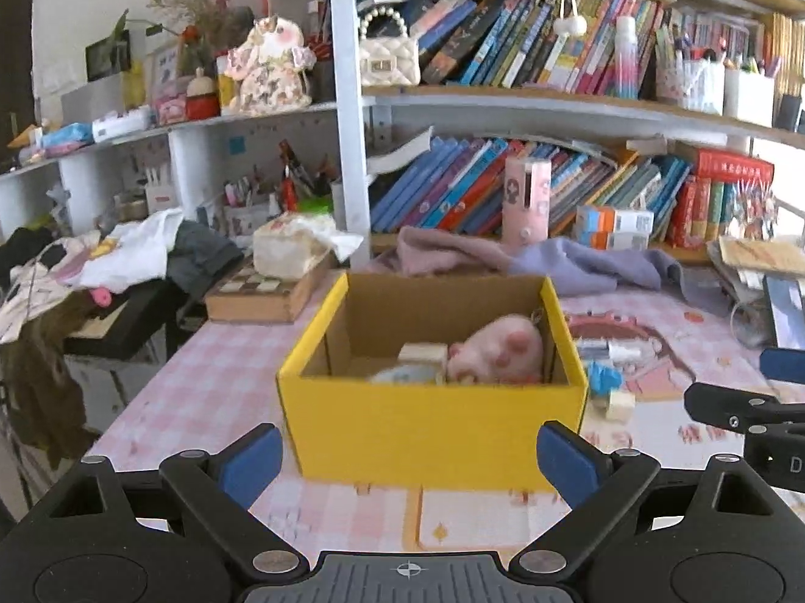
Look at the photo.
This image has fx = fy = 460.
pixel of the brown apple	Can't see any brown apple.
pixel of the bookshelf	<562, 98>
the pink plush toy at <498, 352> z-depth	0.45 m.
small wooden block position in the image	<423, 356>
cream block in view	Yes.
